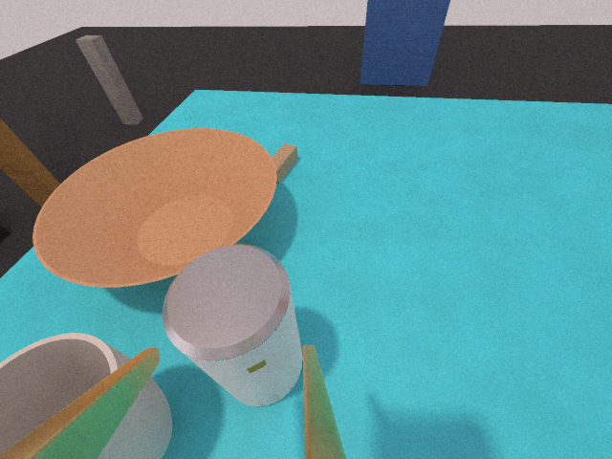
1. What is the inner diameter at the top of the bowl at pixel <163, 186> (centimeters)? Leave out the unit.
22.9
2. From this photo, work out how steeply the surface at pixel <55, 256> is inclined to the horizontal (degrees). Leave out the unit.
48
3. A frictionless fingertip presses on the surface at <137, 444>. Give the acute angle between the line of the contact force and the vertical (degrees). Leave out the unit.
87
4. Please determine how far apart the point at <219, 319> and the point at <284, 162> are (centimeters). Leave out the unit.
28.4
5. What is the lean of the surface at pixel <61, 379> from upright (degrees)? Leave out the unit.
3
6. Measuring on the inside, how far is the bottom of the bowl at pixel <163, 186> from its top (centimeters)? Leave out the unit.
6.2
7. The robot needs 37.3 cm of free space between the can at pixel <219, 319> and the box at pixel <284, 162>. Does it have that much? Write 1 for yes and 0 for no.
0
